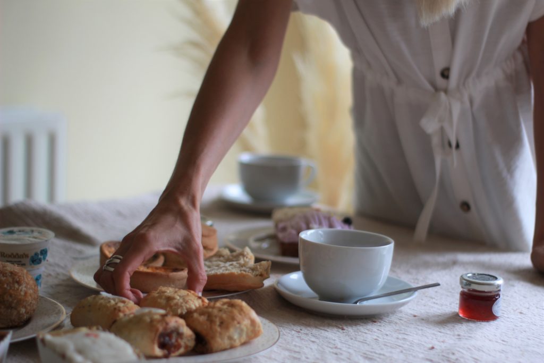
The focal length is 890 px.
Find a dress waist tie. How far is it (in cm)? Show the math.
Position in the image: (435, 129)
Endpoints: (422, 241), (446, 94)
Apparent span = sqrt((446 - 422)**2 + (241 - 94)**2) = 149 px
True span ~ 22.0 cm
Distance from the camera = focal length * true span / apparent span = 890 * 22.0 / 149 = 131.4 cm
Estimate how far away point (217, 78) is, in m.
1.14
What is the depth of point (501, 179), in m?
1.33
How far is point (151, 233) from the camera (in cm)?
94.8
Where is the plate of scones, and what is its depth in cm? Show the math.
Position in the image: (176, 270)
Endpoints: (71, 268), (269, 270)
Apparent span = sqrt((269 - 71)**2 + (270 - 268)**2) = 198 px
True span ~ 23.2 cm
Distance from the camera = focal length * true span / apparent span = 890 * 23.2 / 198 = 104.3 cm
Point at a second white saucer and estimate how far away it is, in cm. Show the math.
Position in the image: (351, 310)
Endpoints: (276, 289), (409, 301)
Apparent span = sqrt((409 - 276)**2 + (301 - 289)**2) = 134 px
True span ~ 14.9 cm
Distance from the camera = focal length * true span / apparent span = 890 * 14.9 / 134 = 99.0 cm
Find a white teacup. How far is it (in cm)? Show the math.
Position in the image: (344, 262)
Endpoints: (299, 260), (390, 264)
Apparent span = sqrt((390 - 299)**2 + (264 - 260)**2) = 91 px
True span ~ 10.0 cm
Distance from the camera = focal length * true span / apparent span = 890 * 10.0 / 91 = 97.8 cm
